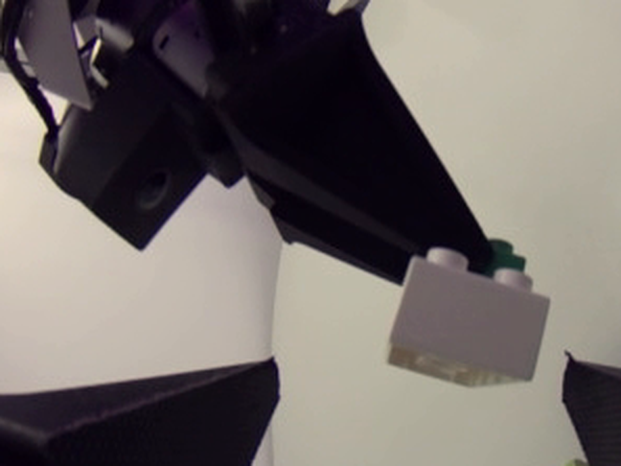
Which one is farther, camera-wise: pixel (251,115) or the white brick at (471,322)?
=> pixel (251,115)
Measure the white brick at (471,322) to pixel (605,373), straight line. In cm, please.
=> ~3.0 cm
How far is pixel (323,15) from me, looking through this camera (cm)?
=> ~12.4 cm
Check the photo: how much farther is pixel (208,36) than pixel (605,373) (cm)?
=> ~4.9 cm
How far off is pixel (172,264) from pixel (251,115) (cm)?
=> ~88.4 cm
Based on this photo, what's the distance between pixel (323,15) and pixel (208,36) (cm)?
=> ~3.3 cm
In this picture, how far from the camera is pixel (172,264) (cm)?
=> ~95.6 cm
